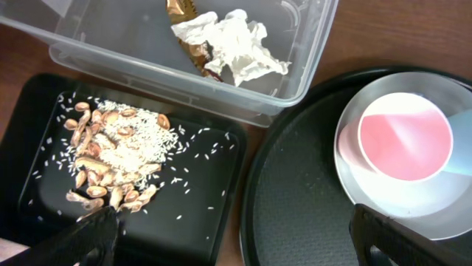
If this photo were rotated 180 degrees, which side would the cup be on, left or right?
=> Left.
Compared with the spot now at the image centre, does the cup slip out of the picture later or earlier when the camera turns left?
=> Earlier.
